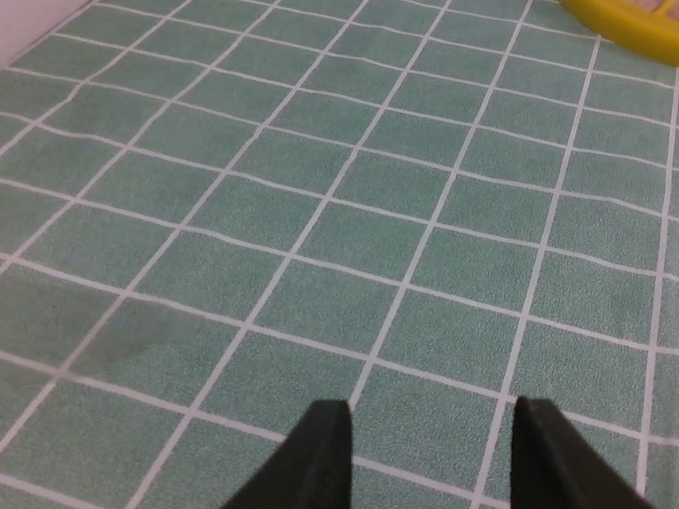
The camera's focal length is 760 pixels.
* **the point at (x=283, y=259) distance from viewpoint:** 318mm
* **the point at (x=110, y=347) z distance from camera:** 285mm
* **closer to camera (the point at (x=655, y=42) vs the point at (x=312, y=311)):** the point at (x=312, y=311)
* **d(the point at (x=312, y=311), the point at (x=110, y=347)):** 74mm
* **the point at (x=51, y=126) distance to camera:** 386mm
